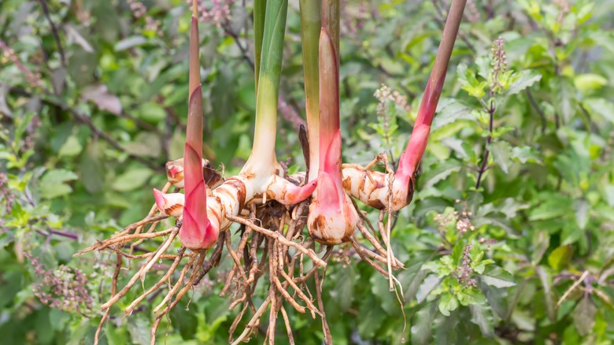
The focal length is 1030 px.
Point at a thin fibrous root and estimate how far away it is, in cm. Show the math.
Location: (279, 239)
Edge pixels: (228, 214), (325, 262)
Span in the image = sqrt((325 - 228)^2 + (262 - 214)^2) = 108 px
Physical span ≈ 7.7 cm
Depth = focal length * physical span / span in the image = 1030 * 7.7 / 108 = 73.4 cm
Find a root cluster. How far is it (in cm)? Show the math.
Location: (250, 264)
Edge pixels: (75, 254), (392, 252)
Span in the image = sqrt((392 - 75)^2 + (254 - 252)^2) = 317 px
Physical span ≈ 23.8 cm
Depth = focal length * physical span / span in the image = 1030 * 23.8 / 317 = 77.3 cm
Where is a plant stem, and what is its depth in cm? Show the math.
Location: (487, 144)
Edge pixels: (478, 187), (493, 101)
Span in the image = sqrt((493 - 478)^2 + (187 - 101)^2) = 87 px
Physical span ≈ 8.0 cm
Depth = focal length * physical span / span in the image = 1030 * 8.0 / 87 = 94.7 cm
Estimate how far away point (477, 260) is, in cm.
87.7
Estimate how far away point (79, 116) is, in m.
1.269
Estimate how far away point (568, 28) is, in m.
1.079
